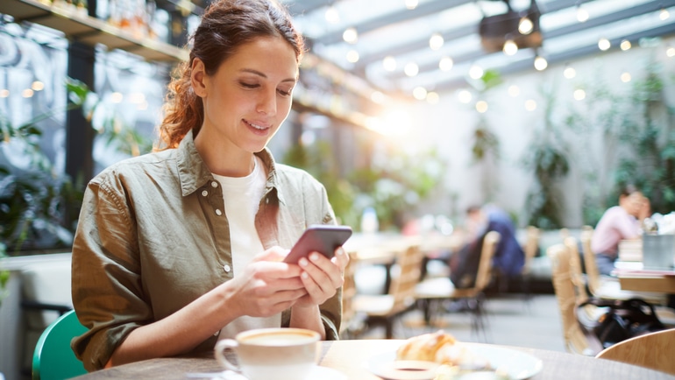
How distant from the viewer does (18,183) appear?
10.0 feet

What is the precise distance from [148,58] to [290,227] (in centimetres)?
309

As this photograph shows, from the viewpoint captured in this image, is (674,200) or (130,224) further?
(674,200)

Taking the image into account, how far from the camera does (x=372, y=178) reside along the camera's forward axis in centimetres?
934

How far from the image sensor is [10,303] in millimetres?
2793

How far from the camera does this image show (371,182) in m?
9.38

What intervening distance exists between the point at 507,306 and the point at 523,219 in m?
2.41

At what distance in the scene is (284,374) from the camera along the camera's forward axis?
631 mm

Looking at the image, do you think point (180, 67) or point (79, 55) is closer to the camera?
point (180, 67)

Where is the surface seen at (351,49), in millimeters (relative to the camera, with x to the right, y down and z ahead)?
(258, -2510, 9289)

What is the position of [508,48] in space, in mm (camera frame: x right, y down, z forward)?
(2072, -1712, 6297)

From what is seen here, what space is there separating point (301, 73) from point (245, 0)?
18.7 ft

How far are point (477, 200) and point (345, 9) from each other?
4.46m

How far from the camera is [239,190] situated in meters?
1.26

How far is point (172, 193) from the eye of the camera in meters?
1.15

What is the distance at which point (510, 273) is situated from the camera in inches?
245

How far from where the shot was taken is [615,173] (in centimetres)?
837

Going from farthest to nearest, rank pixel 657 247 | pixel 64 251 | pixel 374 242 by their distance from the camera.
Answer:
pixel 374 242 > pixel 64 251 > pixel 657 247

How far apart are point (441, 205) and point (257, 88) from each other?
9695 millimetres

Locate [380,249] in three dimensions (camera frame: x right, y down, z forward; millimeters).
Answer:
(438, 606, 5258)

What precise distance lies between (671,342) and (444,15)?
850 centimetres

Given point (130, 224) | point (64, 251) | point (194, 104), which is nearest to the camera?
point (130, 224)

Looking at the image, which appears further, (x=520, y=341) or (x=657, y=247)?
(x=520, y=341)
